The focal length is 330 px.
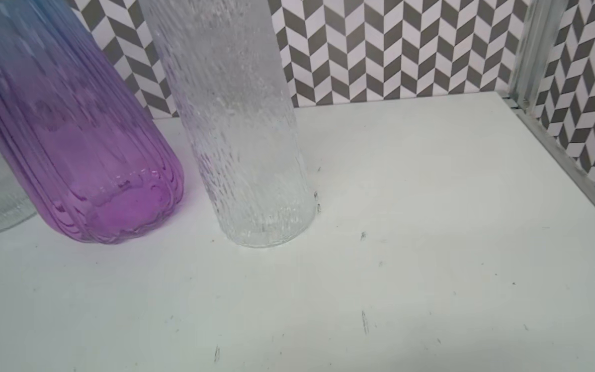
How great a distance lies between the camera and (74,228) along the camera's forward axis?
300 mm

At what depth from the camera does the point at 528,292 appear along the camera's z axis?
214 mm

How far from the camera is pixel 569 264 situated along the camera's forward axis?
0.23 metres

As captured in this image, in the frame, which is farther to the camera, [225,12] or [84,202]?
[84,202]

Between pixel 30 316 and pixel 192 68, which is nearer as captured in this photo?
pixel 192 68

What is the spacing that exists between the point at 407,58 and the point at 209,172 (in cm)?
35.2

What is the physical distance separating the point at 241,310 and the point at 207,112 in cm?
12.6

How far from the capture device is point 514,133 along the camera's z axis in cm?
36.9

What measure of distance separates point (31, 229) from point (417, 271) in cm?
32.9

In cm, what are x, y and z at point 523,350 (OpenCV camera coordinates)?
(14.3, 9.7, 18.5)

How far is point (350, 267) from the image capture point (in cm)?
25.1

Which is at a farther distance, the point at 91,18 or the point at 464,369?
the point at 91,18

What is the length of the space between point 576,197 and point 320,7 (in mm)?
365

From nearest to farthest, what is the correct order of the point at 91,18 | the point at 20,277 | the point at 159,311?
the point at 159,311
the point at 20,277
the point at 91,18

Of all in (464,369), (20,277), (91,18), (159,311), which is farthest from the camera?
(91,18)

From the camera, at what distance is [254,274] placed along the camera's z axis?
0.26m

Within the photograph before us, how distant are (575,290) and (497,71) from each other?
373 mm

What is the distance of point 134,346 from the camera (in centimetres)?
22.9

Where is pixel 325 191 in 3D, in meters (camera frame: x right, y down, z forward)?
(0.030, 0.006, 0.324)

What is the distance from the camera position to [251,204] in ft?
0.88

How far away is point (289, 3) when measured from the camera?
0.45m

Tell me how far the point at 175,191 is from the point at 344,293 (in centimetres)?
17.5

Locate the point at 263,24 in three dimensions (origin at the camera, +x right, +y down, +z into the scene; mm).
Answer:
(-18, -88, 208)
